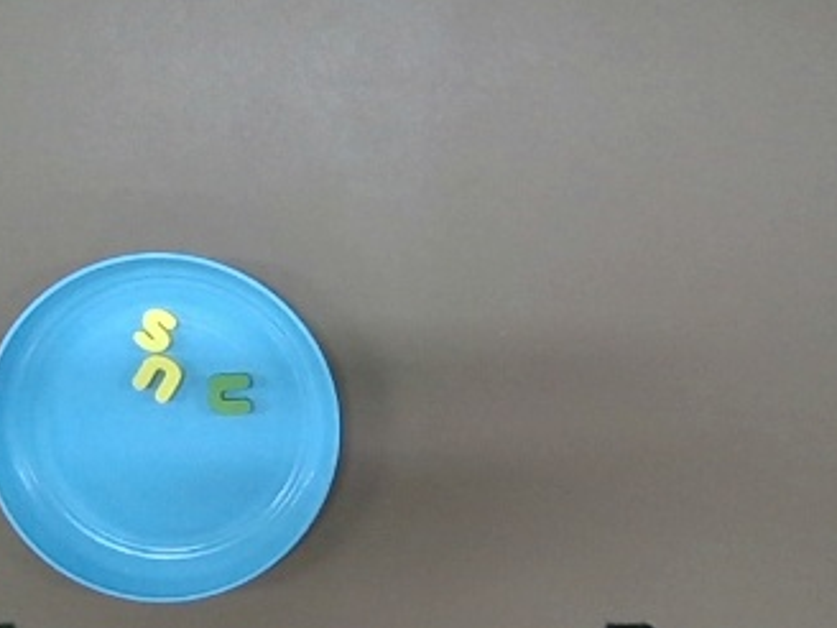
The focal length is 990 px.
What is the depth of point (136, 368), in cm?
56.3
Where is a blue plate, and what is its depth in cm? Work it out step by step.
Pixel: (156, 501)
Edge pixels: (159, 254), (159, 601)
Apparent size = 601 - 254 = 347 px
Physical size ≈ 19.8 cm
Depth = focal length · physical size / apparent size = 990 · 19.8 / 347 = 56.5 cm
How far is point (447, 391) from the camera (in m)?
0.580
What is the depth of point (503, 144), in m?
0.570
